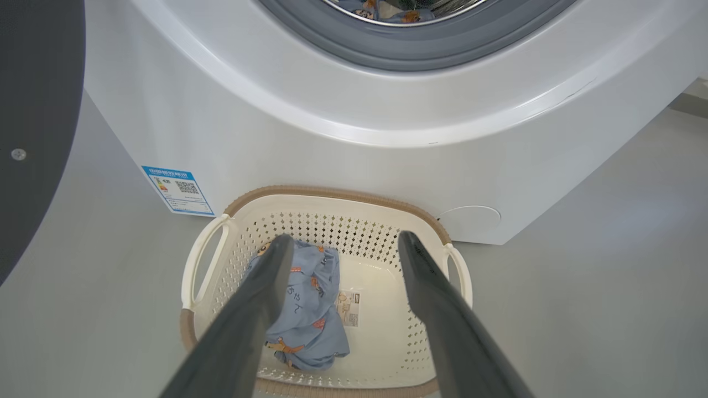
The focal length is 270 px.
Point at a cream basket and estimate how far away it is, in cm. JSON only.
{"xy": [352, 221], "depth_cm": 40.4}
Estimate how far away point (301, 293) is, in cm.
34.9
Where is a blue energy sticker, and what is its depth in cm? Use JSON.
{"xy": [175, 184], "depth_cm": 37.8}
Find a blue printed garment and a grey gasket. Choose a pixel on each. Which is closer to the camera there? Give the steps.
Blue printed garment: at (306, 338), depth ≈ 33.8 cm
Grey gasket: at (436, 46), depth ≈ 23.9 cm
Compare the depths: 23.9 < 33.8
Closer to the camera: grey gasket
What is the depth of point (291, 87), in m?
0.27
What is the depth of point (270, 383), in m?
0.25
